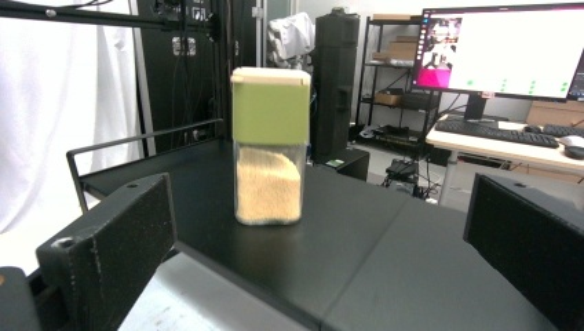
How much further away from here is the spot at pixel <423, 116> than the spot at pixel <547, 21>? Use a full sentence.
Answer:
In this image, the spot at pixel <423, 116> is behind the spot at pixel <547, 21> by roughly 1.87 m.
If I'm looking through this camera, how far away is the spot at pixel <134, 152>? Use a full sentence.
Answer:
Along the camera's viewing axis, the spot at pixel <134, 152> is 1.80 m out.
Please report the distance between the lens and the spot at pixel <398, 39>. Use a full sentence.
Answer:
The distance from the camera to the spot at pixel <398, 39> is 2.82 m.
